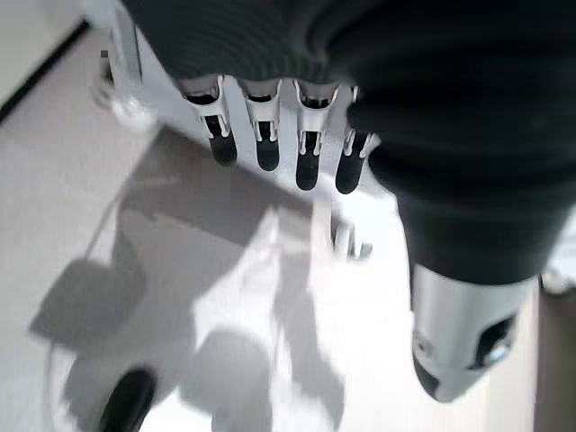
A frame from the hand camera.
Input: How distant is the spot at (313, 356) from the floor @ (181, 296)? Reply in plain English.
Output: Roughly 0.348 m.
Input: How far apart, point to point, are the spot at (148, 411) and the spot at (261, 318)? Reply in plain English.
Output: ~0.279 m
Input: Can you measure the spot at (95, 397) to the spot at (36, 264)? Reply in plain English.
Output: Roughly 0.270 m in a straight line.
